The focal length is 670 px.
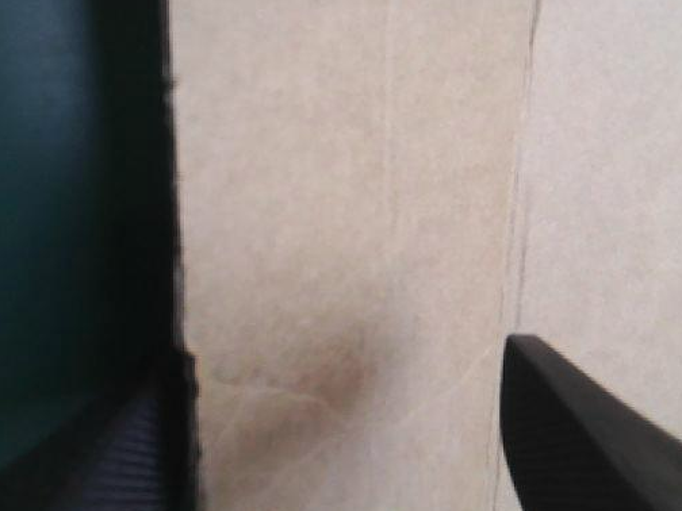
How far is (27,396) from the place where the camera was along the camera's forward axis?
0.391 feet

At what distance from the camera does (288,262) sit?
0.377 ft

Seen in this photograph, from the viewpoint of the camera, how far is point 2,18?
9.9 centimetres

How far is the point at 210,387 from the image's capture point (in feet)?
0.36

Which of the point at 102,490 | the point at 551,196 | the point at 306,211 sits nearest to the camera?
the point at 102,490

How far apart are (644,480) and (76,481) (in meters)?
0.06

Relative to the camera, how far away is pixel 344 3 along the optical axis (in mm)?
107

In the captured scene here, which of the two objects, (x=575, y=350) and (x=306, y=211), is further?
(x=575, y=350)

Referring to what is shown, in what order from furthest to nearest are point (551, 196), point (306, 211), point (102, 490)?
point (551, 196) → point (306, 211) → point (102, 490)

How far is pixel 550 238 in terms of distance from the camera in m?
0.17

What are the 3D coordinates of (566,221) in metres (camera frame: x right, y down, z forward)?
(0.058, -0.009, 0.172)

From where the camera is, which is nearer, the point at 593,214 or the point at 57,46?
the point at 57,46

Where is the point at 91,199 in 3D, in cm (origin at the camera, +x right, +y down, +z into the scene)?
(-4.2, -1.0, 11.3)

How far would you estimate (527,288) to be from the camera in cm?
17.3

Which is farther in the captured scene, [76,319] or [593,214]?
[593,214]

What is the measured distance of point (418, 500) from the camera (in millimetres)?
161

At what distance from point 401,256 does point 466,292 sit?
0.086ft

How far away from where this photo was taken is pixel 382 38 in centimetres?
11.5

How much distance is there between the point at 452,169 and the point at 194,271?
6.0cm

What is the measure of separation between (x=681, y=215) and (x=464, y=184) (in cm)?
9.1

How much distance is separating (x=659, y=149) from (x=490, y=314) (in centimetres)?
6.9

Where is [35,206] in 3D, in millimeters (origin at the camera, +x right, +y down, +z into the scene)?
(-50, -8, 109)

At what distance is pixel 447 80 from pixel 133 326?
7.6cm
